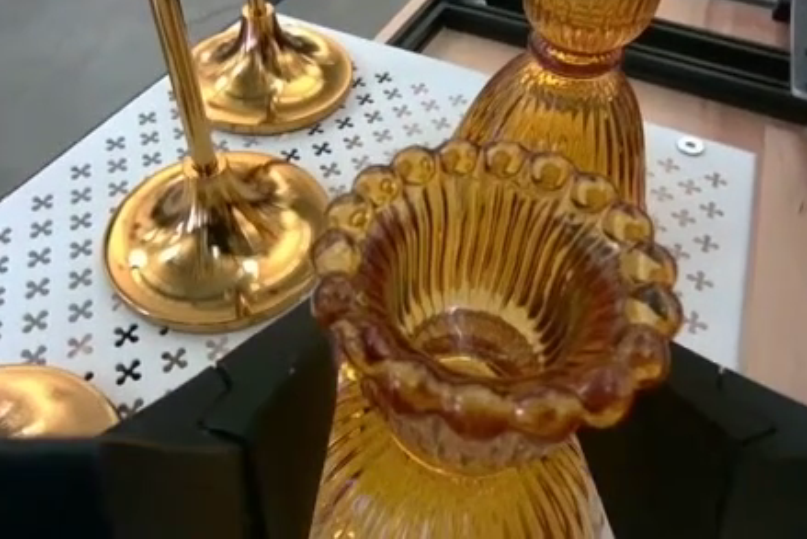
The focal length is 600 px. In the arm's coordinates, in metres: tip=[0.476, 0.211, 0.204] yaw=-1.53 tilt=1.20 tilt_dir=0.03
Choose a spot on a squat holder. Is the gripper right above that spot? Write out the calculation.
Squat holder: pixel (491, 317)
Where the gripper would land: (450, 318)
Gap right in the picture ≈ 0.004 m
Gap up in the picture ≈ -0.013 m
Picture right, in the arm's axes = (cos(yaw), sin(yaw)) = (cos(-1.53), sin(-1.53)) = (0.041, -0.999)
Picture up, in the arm's axes = (-sin(yaw), cos(yaw)) = (0.999, 0.041)
Move = gap right × picture right + gap up × picture up = 0.004 × (0.041, -0.999) + (-0.013) × (0.999, 0.041) = (-0.013, -0.005) m
Target = tip + move = (0.476, 0.211) + (-0.013, -0.005) = (0.463, 0.206) m
Length of the move = √((-0.013)² + (-0.005)²) = 0.014 m
Lined up (within 0.02 m)? 0.014 < 0.02, so yes
